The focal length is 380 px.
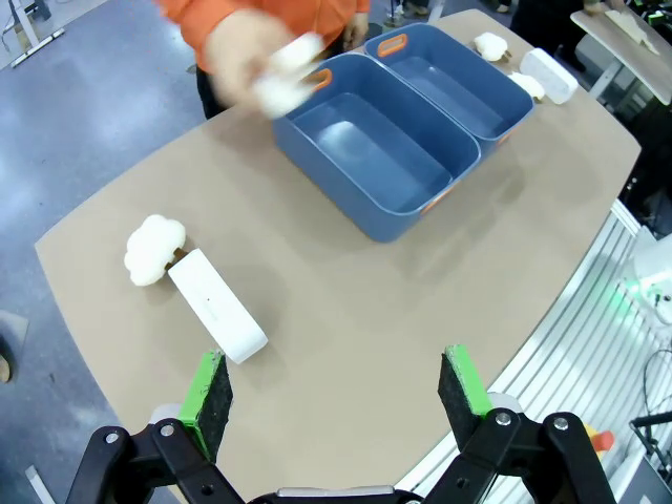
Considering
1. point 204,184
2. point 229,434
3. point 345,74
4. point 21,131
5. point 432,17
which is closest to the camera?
point 229,434

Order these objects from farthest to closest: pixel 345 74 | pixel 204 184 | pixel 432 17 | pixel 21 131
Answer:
pixel 21 131 > pixel 432 17 > pixel 345 74 > pixel 204 184

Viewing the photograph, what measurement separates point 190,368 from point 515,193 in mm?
573

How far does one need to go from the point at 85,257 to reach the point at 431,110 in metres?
0.563

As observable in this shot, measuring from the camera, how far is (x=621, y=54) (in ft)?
3.861

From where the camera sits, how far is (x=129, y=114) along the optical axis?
174.7 centimetres

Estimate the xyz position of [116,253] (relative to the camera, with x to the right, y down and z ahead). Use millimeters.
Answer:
(-316, -6, 486)

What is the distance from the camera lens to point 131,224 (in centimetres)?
50.6

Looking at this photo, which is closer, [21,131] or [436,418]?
[436,418]

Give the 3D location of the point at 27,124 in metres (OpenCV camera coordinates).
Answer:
(-1.901, -0.823, 1.691)

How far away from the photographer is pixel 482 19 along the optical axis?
0.850 m

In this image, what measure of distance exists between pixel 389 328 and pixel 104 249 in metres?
0.420

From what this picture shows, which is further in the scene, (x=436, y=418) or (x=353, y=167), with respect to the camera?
(x=353, y=167)

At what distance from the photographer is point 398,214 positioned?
445mm

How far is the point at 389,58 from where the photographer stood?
0.653m

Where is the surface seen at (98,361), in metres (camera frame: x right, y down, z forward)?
(-0.316, 0.139, 0.426)

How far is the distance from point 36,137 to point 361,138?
7.065 ft

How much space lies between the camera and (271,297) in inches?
19.19

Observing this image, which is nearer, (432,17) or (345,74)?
(345,74)

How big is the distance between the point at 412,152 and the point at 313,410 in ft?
1.376

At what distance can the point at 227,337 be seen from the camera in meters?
0.390

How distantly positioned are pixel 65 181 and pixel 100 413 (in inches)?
45.43

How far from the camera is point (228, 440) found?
1.346 ft
